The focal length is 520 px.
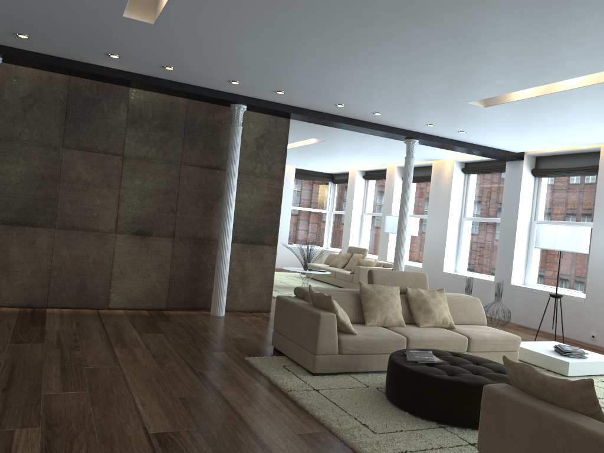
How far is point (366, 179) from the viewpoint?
14355 millimetres

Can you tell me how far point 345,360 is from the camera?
4806mm

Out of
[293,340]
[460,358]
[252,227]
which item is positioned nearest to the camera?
[460,358]

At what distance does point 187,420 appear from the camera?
3446mm

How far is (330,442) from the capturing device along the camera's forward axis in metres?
3.33

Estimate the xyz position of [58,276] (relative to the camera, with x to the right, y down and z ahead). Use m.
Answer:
(-3.04, 0.63, 6.53)

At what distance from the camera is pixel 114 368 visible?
4.38 m

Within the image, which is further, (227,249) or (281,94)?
(227,249)

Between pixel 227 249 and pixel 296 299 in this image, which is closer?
pixel 296 299

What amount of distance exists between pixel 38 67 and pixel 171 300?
3.33m

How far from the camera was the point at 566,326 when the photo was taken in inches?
325

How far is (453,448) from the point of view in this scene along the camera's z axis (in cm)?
338

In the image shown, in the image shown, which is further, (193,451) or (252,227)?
(252,227)

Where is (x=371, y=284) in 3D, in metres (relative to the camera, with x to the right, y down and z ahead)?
(0.77, 0.63, 5.75)

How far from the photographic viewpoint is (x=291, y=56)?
16.9 feet

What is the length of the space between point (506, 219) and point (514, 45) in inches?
227

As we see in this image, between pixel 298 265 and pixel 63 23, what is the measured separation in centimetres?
1124

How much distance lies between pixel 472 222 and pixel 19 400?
913 cm

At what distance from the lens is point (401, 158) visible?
37.4 feet

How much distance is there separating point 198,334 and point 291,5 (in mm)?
3670

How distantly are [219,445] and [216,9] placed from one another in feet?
10.5

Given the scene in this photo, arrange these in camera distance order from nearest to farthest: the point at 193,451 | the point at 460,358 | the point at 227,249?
the point at 193,451 → the point at 460,358 → the point at 227,249

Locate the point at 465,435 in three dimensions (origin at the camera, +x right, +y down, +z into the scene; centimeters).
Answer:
(113, 145, 363)
